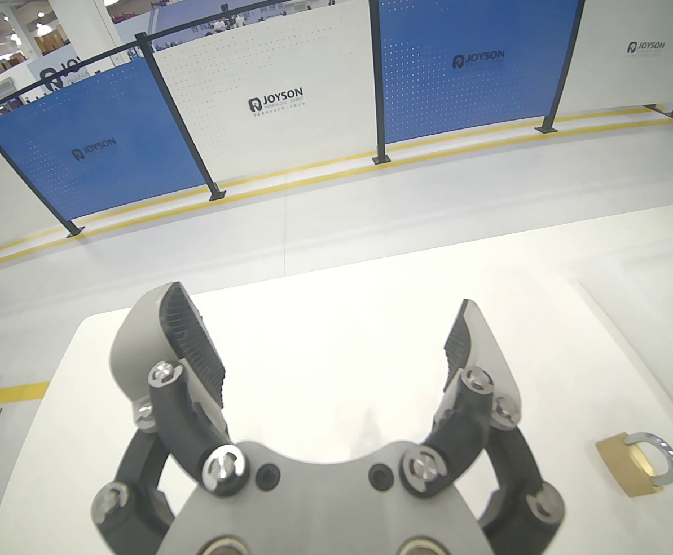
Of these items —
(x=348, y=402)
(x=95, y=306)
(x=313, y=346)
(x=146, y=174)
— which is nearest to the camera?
(x=348, y=402)

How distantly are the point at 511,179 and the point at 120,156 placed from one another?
9.641ft

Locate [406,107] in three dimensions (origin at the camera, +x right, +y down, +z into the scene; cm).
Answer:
(53.9, -131.4, 210.0)

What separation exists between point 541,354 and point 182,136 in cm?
250.9

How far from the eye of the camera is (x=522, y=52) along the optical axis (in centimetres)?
188.8

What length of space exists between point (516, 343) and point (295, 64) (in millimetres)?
2203

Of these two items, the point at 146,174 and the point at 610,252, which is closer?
the point at 610,252

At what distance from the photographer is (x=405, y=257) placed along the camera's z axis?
1.269 ft

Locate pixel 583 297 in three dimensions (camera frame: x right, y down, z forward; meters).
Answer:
(0.284, 0.023, 0.307)

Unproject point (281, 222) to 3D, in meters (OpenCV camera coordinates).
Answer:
(-0.384, -0.381, 1.877)

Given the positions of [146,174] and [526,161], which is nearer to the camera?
[526,161]

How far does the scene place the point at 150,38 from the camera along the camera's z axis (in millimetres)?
1581

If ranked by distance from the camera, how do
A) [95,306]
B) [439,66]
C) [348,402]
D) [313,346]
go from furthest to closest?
[439,66]
[95,306]
[313,346]
[348,402]

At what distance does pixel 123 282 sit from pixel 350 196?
5.485 feet

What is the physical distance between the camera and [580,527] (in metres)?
0.18

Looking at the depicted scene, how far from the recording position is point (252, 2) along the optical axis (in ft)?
5.66

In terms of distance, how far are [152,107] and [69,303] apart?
4.885ft

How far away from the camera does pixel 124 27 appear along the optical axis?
1.91m

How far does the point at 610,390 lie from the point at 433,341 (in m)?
0.17

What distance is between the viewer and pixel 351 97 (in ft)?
6.57

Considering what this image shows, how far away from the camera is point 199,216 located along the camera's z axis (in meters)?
2.12

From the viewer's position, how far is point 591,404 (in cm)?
23.4

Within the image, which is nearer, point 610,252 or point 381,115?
point 610,252
